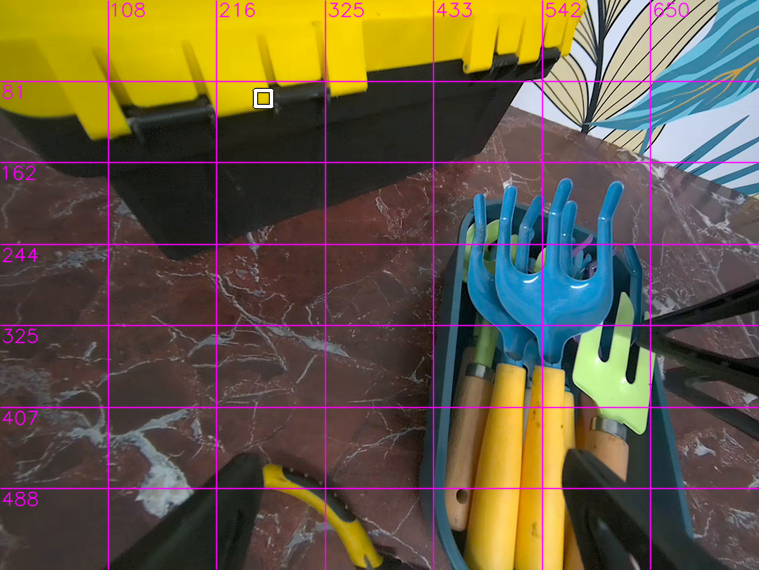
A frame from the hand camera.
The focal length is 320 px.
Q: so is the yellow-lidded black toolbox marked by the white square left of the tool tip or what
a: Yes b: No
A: a
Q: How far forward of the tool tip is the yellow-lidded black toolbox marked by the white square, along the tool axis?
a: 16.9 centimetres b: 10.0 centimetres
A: b
